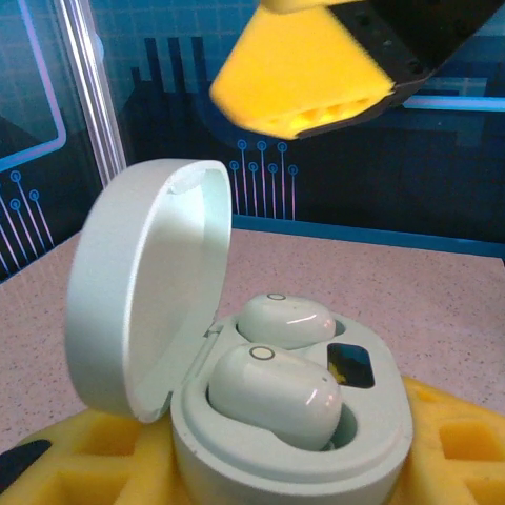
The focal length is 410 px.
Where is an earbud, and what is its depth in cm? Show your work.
Location: (263, 386)
Opposite edges: (215, 365), (337, 419)
Apparent span = sqrt((337 - 215)**2 + (419 - 365)**2) = 133 px
Physical span ~ 2.0 cm
Distance from the camera = focal length * physical span / apparent span = 410 * 2.0 / 133 = 6.2 cm
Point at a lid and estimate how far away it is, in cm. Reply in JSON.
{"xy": [152, 253], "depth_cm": 7.1}
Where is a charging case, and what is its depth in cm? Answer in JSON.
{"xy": [146, 342], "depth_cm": 6.8}
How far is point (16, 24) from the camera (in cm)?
59.2
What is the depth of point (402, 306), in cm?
51.4
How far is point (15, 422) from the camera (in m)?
0.386
